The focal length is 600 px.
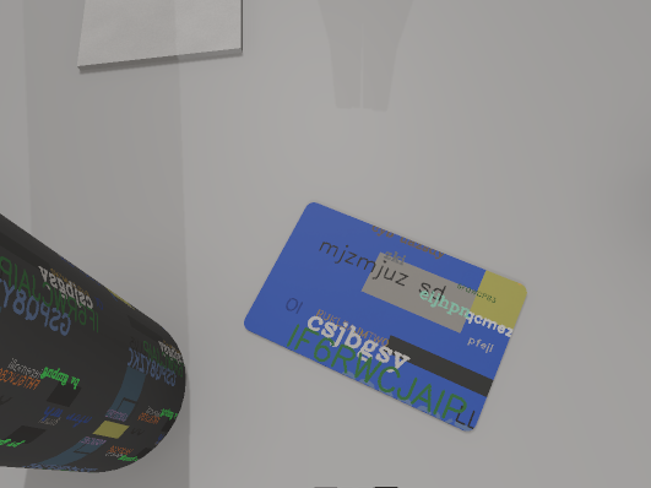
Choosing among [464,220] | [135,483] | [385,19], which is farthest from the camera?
[385,19]

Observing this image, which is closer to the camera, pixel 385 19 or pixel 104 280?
pixel 104 280

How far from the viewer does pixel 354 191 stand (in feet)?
0.74

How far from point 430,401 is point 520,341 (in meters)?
0.04

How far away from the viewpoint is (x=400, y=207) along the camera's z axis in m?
0.22

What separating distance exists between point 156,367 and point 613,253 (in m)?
0.16

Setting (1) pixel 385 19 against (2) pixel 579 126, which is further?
(1) pixel 385 19

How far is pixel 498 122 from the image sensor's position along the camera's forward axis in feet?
0.76

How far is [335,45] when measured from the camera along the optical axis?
0.25 metres

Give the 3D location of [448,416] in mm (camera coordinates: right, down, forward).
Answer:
(40, 56, 190)

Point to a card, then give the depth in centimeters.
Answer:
(389, 313), 20.5 centimeters

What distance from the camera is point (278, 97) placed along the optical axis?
0.25m

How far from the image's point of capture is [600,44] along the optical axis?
23.9cm

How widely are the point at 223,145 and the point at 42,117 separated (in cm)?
8.1

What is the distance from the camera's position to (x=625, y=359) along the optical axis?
190 mm

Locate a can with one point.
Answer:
(54, 358)

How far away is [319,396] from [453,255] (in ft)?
0.22

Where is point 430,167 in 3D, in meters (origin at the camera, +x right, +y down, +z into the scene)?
(0.040, -0.029, 0.226)

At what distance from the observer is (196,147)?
0.24 meters
